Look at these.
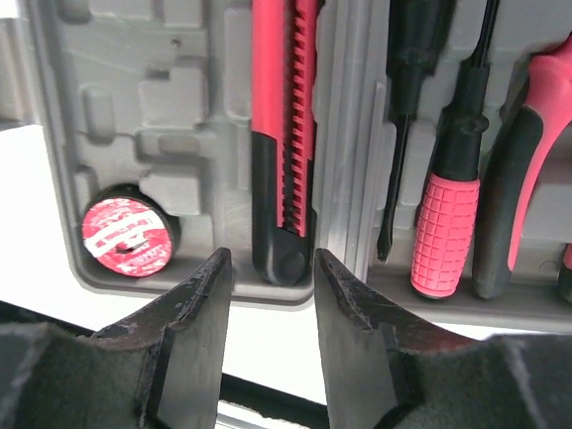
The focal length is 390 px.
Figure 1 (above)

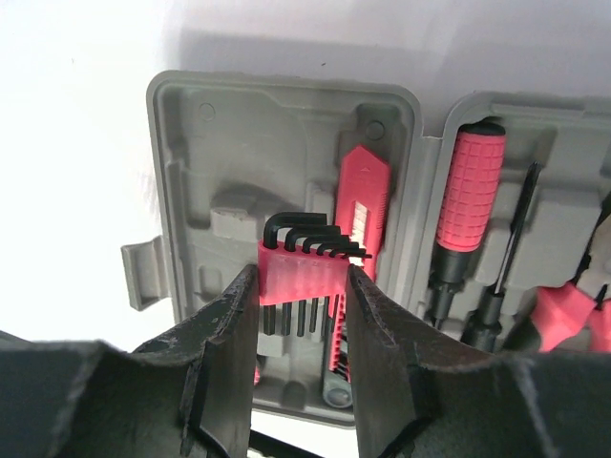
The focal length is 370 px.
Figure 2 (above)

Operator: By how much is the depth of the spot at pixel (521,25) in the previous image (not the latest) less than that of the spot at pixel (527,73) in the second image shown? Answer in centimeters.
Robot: 2.2 centimeters
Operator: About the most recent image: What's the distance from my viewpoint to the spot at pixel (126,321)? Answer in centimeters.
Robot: about 26.0 centimeters
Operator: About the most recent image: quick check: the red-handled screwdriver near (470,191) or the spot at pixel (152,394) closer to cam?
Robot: the spot at pixel (152,394)
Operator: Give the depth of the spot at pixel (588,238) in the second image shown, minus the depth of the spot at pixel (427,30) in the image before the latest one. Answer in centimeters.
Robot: 2.5 centimeters
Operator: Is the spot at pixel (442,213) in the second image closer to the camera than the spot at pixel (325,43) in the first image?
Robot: no
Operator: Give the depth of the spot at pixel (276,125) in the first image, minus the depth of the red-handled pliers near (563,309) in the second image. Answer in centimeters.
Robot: -2.4 centimeters
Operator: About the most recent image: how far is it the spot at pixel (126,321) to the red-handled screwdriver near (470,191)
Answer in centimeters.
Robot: about 23.6 centimeters
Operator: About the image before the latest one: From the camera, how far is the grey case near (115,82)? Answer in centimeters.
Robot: about 16.1 centimeters
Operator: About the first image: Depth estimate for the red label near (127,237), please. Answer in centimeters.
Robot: about 17.9 centimeters
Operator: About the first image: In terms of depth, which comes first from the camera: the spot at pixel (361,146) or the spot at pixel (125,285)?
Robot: the spot at pixel (361,146)
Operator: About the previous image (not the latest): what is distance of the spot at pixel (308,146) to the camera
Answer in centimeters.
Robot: about 15.5 centimeters
